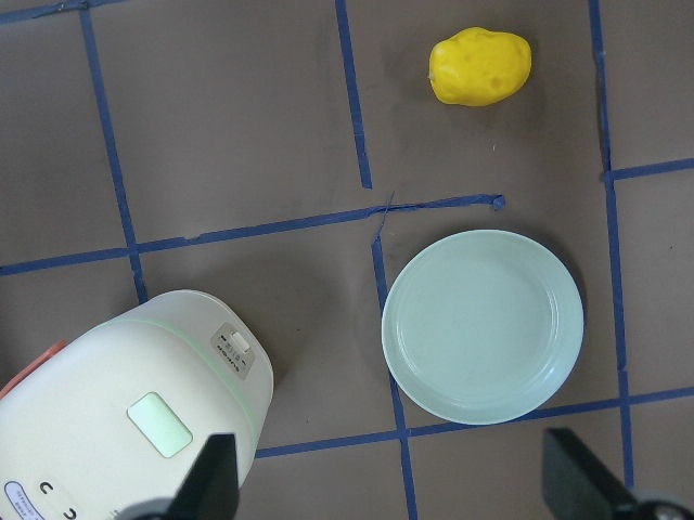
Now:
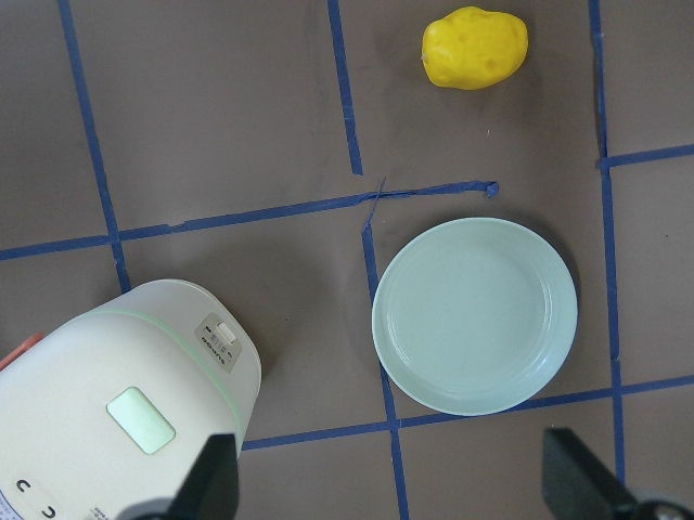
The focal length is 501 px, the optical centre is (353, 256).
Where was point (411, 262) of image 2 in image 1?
[419, 273]
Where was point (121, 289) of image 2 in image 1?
[139, 300]
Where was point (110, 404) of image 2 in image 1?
[130, 409]
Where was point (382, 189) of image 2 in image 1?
[391, 202]
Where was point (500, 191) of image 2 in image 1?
[506, 204]
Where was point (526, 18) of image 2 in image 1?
[529, 38]
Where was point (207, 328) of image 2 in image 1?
[222, 337]
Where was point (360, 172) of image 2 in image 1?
[370, 186]
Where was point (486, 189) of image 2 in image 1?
[492, 202]
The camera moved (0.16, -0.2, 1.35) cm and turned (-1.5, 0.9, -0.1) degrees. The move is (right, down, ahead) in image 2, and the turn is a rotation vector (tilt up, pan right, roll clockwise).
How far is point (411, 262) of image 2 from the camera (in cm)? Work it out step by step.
Match in image 1: (419, 273)
Lens distortion: small
Corrected for the turn = (419, 273) rotated by (1.5, -0.9, 0.1) degrees = (411, 260)
Disparity in y = 260 - 262 = -2 px, too small to triangulate
Estimated depth ~ 48.1 cm
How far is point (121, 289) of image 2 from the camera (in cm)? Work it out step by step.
Match in image 1: (139, 300)
Lens distortion: small
Corrected for the turn = (139, 300) rotated by (1.5, -0.9, 0.1) degrees = (130, 287)
Disparity in x = 130 - 121 = 9 px, too small to triangulate
Estimated depth ~ 49.7 cm
